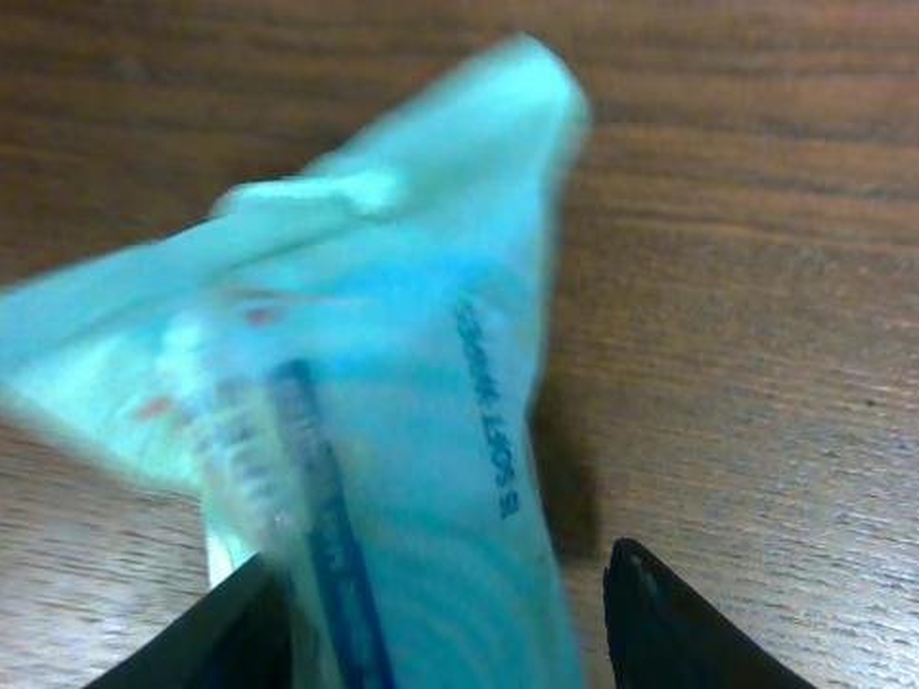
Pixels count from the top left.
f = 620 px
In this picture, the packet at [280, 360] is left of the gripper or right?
Left.
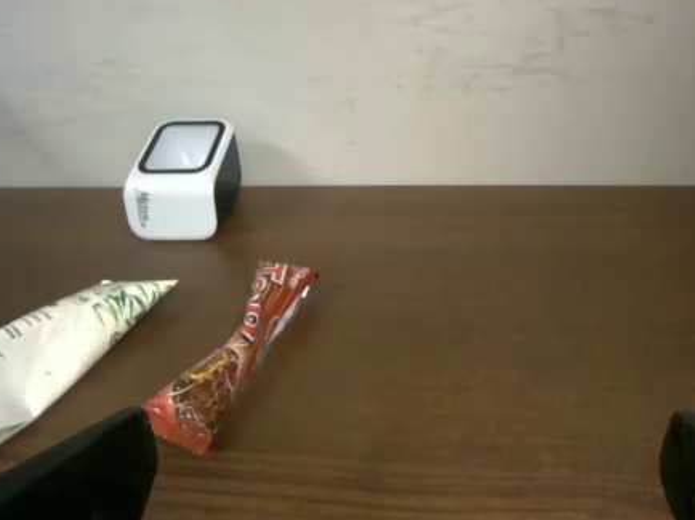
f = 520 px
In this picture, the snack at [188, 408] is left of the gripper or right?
Left.
